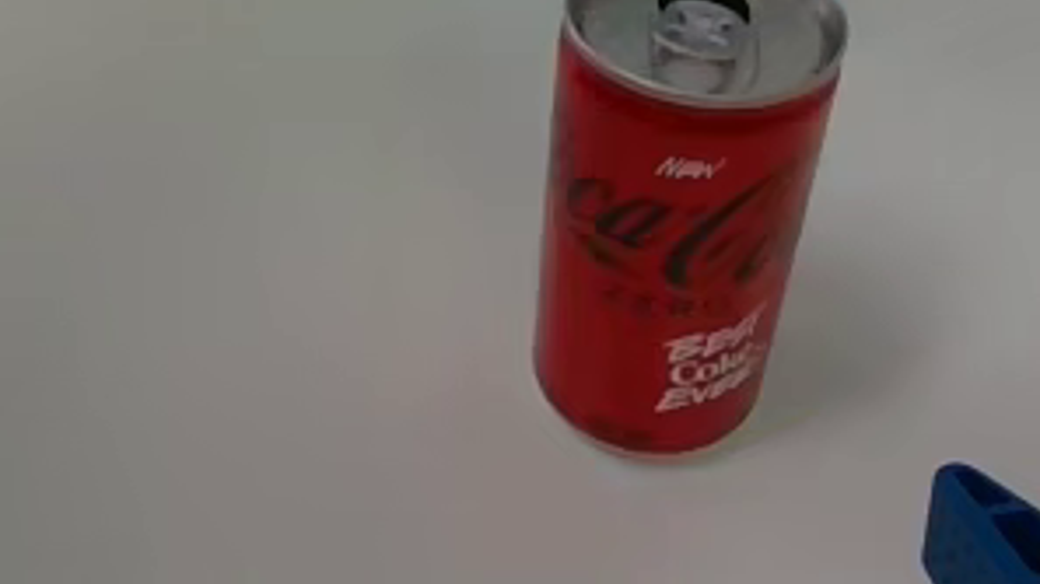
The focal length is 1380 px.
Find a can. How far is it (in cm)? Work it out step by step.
Location: (688, 134)
Endpoints: (551, 167), (800, 226)
Apparent size = sqrt((800 - 551)^2 + (226 - 167)^2) = 256 px
Actual size: about 4.9 cm
Distance = focal length * actual size / apparent size = 1380 * 4.9 / 256 = 26.4 cm
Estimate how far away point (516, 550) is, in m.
0.283
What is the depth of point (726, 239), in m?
0.257
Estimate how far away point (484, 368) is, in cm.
32.0
